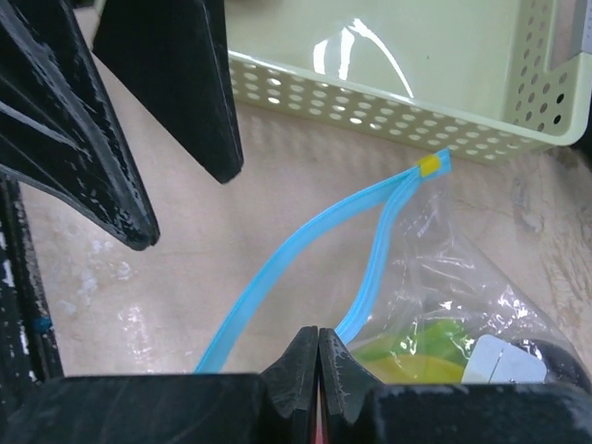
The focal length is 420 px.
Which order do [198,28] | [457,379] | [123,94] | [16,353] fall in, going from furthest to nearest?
1. [123,94]
2. [16,353]
3. [457,379]
4. [198,28]

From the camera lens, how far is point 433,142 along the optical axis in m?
0.300

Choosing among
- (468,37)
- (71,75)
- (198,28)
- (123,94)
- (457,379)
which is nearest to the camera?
(71,75)

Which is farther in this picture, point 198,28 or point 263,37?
point 263,37

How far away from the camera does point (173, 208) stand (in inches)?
12.05

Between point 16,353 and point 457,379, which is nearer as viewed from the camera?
point 457,379

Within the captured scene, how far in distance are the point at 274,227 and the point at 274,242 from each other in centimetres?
1.1

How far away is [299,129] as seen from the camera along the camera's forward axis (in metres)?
0.320

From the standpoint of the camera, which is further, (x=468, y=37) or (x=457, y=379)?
(x=468, y=37)

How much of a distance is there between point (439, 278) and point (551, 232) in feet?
0.345

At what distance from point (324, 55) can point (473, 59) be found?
0.124 m

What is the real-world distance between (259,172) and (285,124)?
0.042 metres

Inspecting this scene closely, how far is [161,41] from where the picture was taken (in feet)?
0.496

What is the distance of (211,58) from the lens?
0.480ft

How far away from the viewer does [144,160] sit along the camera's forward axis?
1.015ft

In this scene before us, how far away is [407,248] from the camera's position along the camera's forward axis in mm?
307

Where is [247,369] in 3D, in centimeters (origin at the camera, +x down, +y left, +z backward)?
(10.3, 3.3, -29.4)

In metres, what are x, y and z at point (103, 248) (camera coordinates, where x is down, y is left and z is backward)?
(0.019, 0.133, -0.299)

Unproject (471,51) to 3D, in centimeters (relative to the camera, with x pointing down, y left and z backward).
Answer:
(-14.0, -14.4, -33.5)

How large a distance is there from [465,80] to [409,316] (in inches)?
7.62

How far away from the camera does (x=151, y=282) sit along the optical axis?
0.977ft

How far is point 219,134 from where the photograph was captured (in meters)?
0.161

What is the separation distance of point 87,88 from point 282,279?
0.695ft
